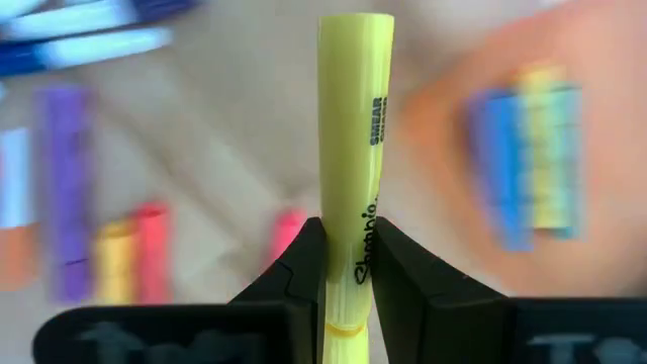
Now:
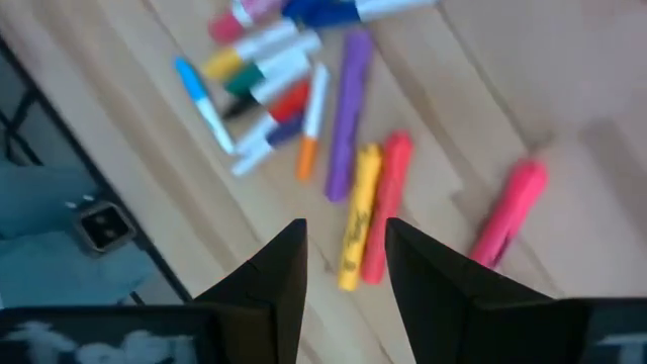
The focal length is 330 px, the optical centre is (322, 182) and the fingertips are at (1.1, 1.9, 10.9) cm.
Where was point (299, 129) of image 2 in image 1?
out of view
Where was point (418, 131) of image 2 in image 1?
[171, 197]
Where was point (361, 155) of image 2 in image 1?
[102, 236]
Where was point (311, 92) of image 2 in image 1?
[4, 168]
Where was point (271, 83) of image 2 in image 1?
out of view
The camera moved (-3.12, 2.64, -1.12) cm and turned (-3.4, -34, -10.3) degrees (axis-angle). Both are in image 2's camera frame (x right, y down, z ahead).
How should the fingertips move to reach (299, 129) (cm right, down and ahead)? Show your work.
Match in image 1: out of view, so can't triangulate
Estimated depth ≈ 25.7 cm
Right of the camera = (x − centre x) × depth ÷ focal length = (299 − 322) × 25.7 ÷ 330 = -1.8 cm
Down from the camera = (y − centre y) × depth ÷ focal length = (129 − 182) × 25.7 ÷ 330 = -4.1 cm
Offset = (right, down, depth) − fingertips = (-1.8, -4.1, 25.7) − (1.1, 1.9, 10.9) = (-2.9, -6.0, 14.8) cm
Between the fingers? no
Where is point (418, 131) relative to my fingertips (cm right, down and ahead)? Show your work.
Match in image 1: (171, 197)
Lens distortion: small
Without the rotation = (171, 197) rotated by (3.4, 34, 10.3) degrees = (377, 169)
Parallax in x = 377 − 418 = -41 px
Pixels from centre = 377 − 322 = 55 px
Depth = (focal length × move right − pixels from centre × move ahead) ÷ parallax = (330 × (-3.12) − 55 × (-1.12)) ÷ (-41) = (-1029.6 − (-61.6)) ÷ (-41) = -968 ÷ (-41) = 23.6 cm
Right of the camera = (x − centre x) × depth ÷ focal length = (418 − 322) × 23.6 ÷ 330 = 6.9 cm
Down from the camera = (y − centre y) × depth ÷ focal length = (131 − 182) × 23.6 ÷ 330 = -3.6 cm
Offset = (right, down, depth) − fingertips = (6.9, -3.6, 23.6) − (1.1, 1.9, 10.9) = (5.8, -5.5, 12.7) cm
Between the fingers? no
